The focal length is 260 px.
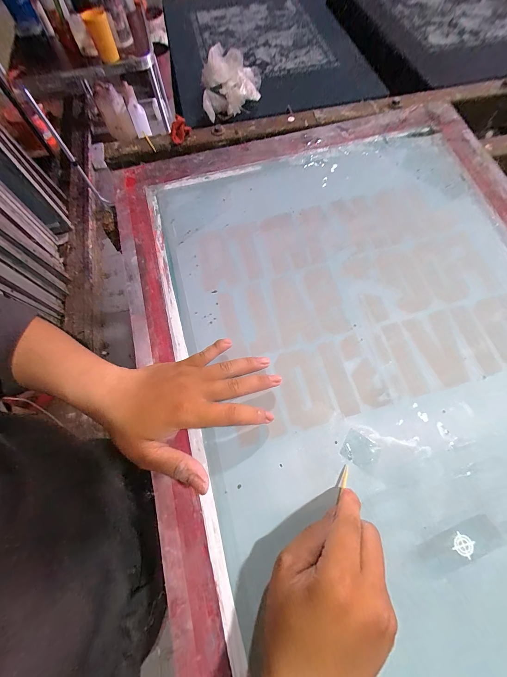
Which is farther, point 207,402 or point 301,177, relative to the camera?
point 301,177

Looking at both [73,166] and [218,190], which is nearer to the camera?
[218,190]

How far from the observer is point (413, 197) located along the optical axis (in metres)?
0.305

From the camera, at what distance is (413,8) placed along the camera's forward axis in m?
0.620

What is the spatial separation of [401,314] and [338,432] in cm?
13.4

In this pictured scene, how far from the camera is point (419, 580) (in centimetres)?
19.6

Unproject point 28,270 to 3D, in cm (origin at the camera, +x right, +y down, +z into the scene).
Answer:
(-89.3, -27.1, 103.3)

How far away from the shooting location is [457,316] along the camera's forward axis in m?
0.259

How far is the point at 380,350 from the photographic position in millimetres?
253

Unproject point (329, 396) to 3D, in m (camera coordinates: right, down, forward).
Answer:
(0.070, 0.053, 0.241)

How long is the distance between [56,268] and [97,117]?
142.3cm

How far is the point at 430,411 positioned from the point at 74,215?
181.0 cm

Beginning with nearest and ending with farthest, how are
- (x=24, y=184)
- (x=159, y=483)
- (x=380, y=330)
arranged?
(x=159, y=483)
(x=380, y=330)
(x=24, y=184)

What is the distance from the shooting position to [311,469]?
0.728 feet

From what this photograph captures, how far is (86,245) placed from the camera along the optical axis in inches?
54.70

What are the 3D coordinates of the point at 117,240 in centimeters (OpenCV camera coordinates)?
(-18.0, -12.9, 34.4)

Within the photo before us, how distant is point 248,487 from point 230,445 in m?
0.037

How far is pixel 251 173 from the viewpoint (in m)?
0.324

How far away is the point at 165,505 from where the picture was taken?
215 millimetres

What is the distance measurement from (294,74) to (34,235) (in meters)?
1.333

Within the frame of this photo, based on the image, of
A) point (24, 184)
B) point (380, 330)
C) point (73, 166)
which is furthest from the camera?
point (73, 166)

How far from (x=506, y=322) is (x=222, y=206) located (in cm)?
32.2

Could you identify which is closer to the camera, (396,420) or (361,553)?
(361,553)
